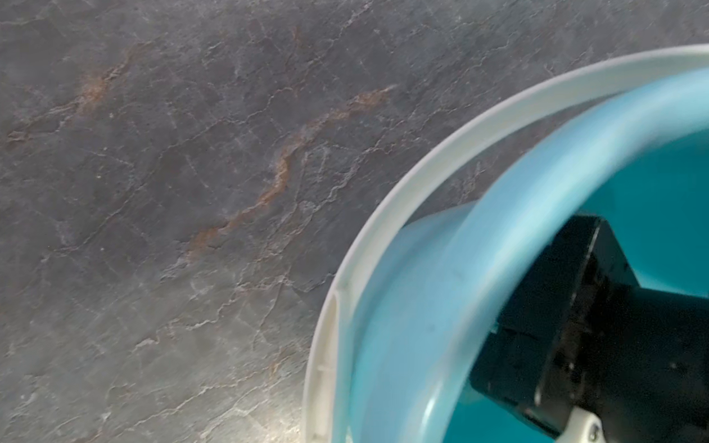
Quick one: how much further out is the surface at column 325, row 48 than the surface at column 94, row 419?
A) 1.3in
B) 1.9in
B)

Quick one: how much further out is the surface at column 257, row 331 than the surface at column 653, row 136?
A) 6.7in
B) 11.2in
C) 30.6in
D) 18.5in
A)

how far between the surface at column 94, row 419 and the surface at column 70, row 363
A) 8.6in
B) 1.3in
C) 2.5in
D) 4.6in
B)

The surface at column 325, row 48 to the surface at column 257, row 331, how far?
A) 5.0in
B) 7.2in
B)

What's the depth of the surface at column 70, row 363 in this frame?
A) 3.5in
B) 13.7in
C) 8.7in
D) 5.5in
C)

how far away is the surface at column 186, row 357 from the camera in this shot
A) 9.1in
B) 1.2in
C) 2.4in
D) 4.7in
A)

